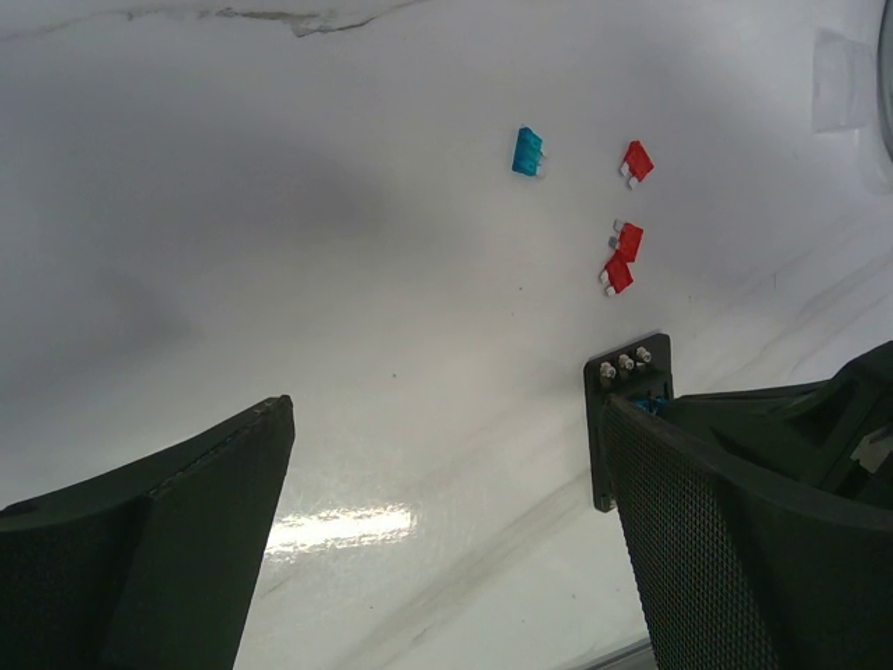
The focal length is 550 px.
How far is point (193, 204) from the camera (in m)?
0.166
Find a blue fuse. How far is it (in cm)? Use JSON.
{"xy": [528, 150], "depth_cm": 23.9}
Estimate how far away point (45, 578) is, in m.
0.066
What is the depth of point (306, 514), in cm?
19.9
